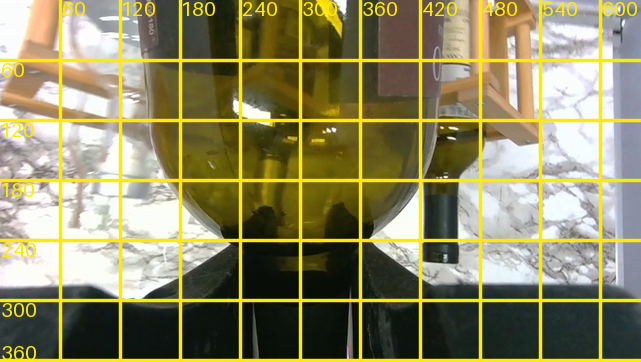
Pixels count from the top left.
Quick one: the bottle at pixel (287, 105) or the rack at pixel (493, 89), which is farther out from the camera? the rack
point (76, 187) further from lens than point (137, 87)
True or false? true
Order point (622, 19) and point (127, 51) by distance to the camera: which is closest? point (127, 51)
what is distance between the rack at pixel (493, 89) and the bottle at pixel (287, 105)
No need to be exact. 212mm
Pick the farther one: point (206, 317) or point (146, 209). point (146, 209)
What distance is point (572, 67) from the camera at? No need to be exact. 492mm
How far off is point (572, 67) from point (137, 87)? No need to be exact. 554mm
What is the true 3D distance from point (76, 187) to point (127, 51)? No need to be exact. 315mm
